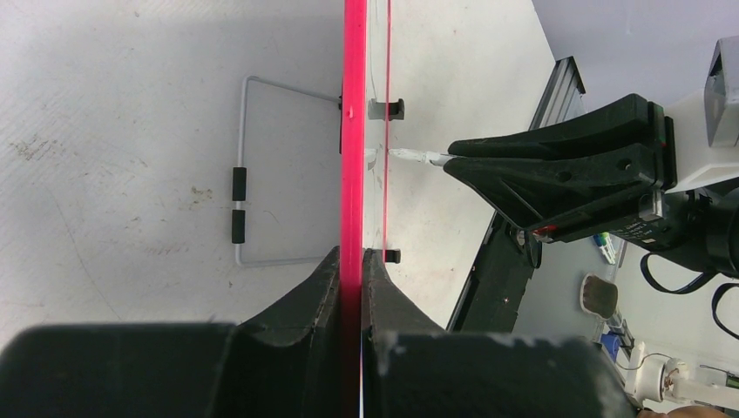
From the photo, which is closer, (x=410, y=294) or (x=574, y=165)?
(x=574, y=165)

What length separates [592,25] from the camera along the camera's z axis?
25.99 inches

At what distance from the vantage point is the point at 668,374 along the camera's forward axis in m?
0.990

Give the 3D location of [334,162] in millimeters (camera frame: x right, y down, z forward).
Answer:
(-32, -50, 365)

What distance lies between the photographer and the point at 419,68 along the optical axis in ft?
1.454

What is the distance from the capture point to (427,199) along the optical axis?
0.461 meters

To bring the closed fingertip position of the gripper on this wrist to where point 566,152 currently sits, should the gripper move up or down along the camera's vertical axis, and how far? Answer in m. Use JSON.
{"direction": "up", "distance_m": 0.058}

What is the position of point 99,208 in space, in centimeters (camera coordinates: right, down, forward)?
(-17.3, -0.3, 24.1)

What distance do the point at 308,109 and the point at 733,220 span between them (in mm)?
318

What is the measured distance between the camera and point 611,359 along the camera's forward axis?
96.5cm

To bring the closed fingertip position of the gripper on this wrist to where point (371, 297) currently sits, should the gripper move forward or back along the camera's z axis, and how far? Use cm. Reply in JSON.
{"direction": "back", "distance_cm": 5.6}

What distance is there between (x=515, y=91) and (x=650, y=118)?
409 mm

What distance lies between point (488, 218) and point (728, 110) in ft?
1.284

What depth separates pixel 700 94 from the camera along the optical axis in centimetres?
21.3

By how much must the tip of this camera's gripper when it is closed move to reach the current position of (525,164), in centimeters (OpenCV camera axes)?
(11.0, -5.0, 9.9)

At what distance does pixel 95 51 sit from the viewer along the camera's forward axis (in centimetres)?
23.6

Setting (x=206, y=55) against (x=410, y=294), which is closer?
(x=206, y=55)

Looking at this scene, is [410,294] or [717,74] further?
[410,294]

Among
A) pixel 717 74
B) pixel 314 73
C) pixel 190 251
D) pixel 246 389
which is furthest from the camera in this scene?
pixel 314 73

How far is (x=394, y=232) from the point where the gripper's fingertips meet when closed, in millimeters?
279

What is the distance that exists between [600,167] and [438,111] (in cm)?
27.4

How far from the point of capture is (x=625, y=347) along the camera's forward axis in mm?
1032

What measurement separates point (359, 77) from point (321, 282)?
5.7 cm

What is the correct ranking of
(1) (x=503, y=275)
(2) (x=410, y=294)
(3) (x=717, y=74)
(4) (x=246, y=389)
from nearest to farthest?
(4) (x=246, y=389)
(3) (x=717, y=74)
(2) (x=410, y=294)
(1) (x=503, y=275)

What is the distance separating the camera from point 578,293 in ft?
2.685

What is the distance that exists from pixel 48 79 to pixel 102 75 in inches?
1.09

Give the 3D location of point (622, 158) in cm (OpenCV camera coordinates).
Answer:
(14.5, -3.1, 21.2)
